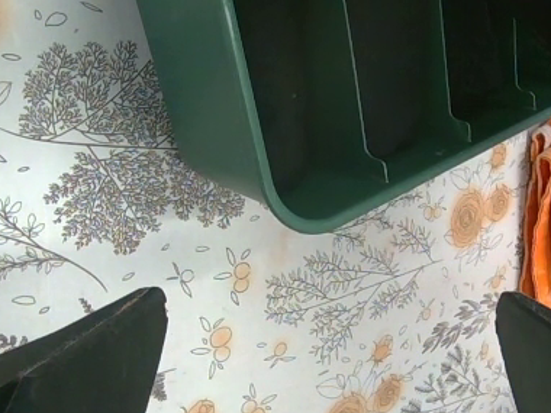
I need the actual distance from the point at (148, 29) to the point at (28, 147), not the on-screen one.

6.7 centimeters

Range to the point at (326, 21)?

23.0 centimeters

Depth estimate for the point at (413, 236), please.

37.9 centimeters

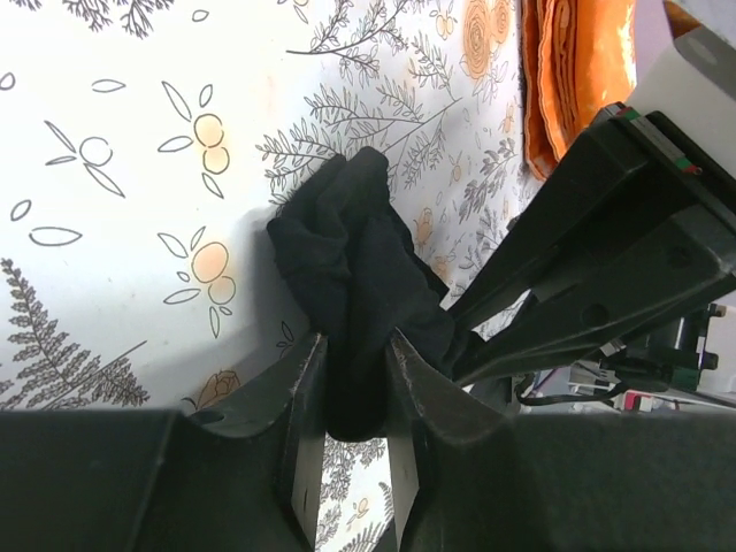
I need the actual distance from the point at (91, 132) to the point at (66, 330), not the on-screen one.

4.5 centimeters

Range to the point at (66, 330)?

10.1 centimeters

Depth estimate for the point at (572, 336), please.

16.2 centimeters

